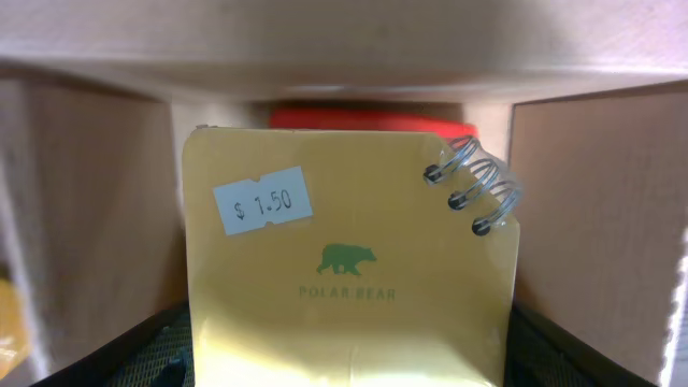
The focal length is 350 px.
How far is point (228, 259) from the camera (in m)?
0.080
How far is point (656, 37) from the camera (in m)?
0.093
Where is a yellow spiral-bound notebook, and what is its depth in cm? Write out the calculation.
Pixel: (352, 258)
Edge pixels: (188, 257), (515, 257)
Size in pixels = 515 - 188 = 327 px
Real size ≈ 7.6 cm
Depth = focal length · real size / size in pixels = 350 · 7.6 / 327 = 8.1 cm
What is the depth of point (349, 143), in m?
0.078
